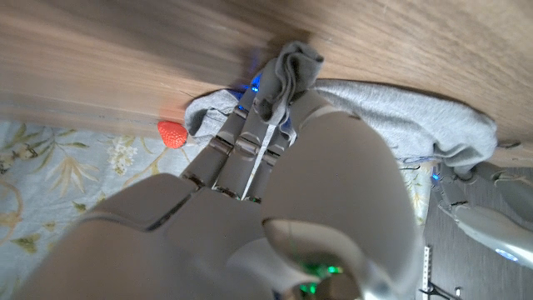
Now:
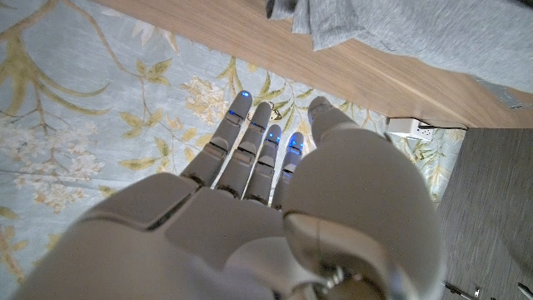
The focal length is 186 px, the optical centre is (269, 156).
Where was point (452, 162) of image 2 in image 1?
[428, 190]
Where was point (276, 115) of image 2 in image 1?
hidden
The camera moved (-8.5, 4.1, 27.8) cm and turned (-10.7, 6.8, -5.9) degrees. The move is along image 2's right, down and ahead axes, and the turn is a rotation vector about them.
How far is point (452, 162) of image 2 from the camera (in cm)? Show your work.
Match in image 1: (428, 190)
Lens distortion: small
With the camera's turn undone = (428, 190) rotated by (10.7, -6.8, 5.9) degrees = (388, 167)
Disparity in x = 388 − 452 = -64 px
Pixels from centre = 388 − 269 = 119 px
Depth = (focal length × move right − pixels from centre × move ahead) / disparity = (186 × (-8.5) − 119 × 27.8) / (-64) = (-1581 − 3308.2) / (-64) = -4889.2 / (-64) = 76.4 cm
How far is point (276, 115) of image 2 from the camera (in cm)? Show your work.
Match in image 1: hidden, so can't triangulate
Estimated depth ≈ 41.8 cm
